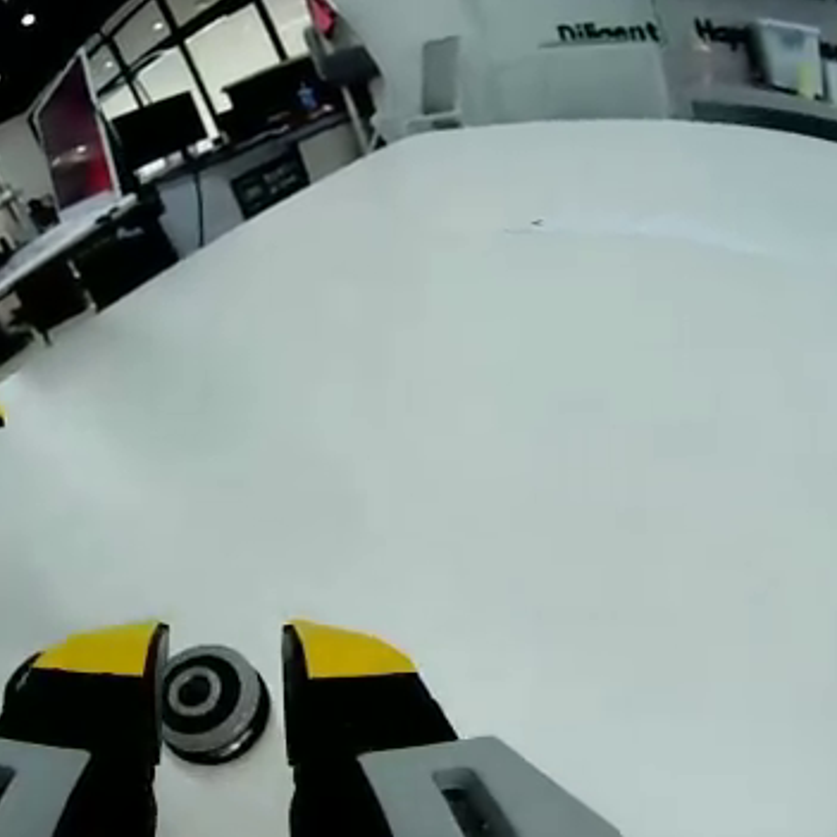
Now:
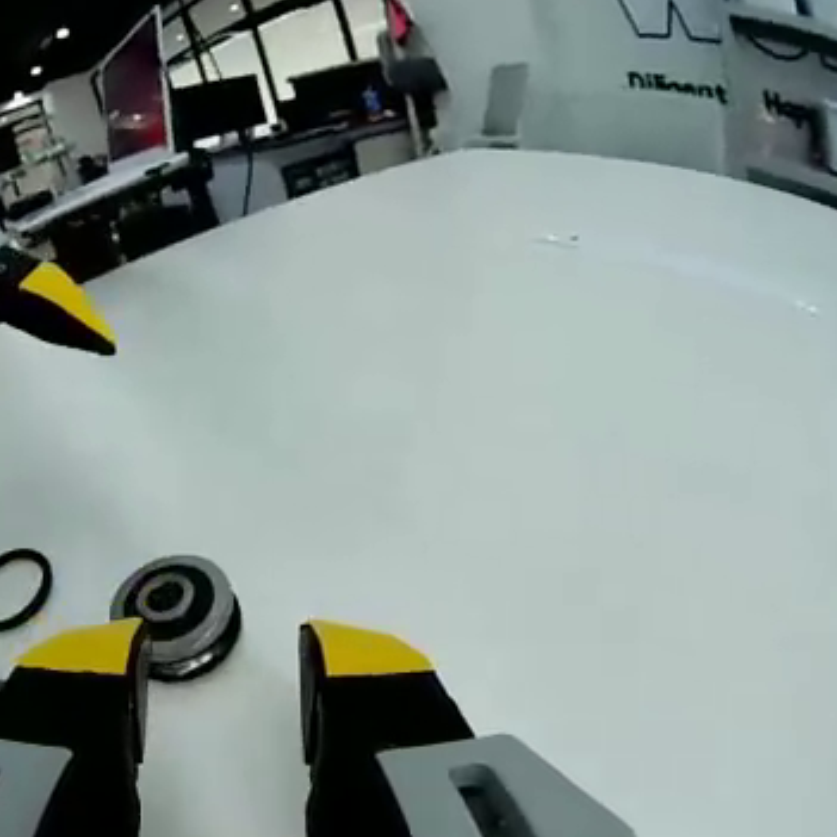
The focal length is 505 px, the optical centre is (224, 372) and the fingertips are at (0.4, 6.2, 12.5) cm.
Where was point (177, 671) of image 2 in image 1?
[215, 756]
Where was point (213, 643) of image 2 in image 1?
[244, 729]
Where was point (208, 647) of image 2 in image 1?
[239, 734]
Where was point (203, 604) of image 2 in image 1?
[231, 695]
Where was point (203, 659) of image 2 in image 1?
[235, 745]
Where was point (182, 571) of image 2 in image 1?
[207, 663]
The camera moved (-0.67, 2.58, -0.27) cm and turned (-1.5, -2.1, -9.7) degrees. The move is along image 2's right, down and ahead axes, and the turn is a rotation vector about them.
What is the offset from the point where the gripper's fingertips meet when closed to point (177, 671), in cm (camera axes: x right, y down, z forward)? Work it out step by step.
Match in image 1: (215, 756)
Lens distortion: too large to triangulate
Estimated depth ≈ 13.8 cm
Right of the camera ≈ -1.5 cm
Down from the camera ≈ 9.3 cm
From the fingertips = (right, down, depth) - fingertips = (-1.5, 9.3, 13.8) - (0.4, 6.2, 12.5) = (-1.9, 3.1, 1.3) cm
Between the fingers? no
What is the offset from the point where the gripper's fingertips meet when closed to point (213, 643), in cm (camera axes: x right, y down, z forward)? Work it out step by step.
Match in image 1: (244, 729)
Lens distortion: too large to triangulate
Estimated depth ≈ 13.9 cm
Right of the camera ≈ -0.3 cm
Down from the camera ≈ 8.3 cm
From the fingertips = (right, down, depth) - fingertips = (-0.3, 8.3, 13.9) - (0.4, 6.2, 12.5) = (-0.7, 2.1, 1.4) cm
Between the fingers? no
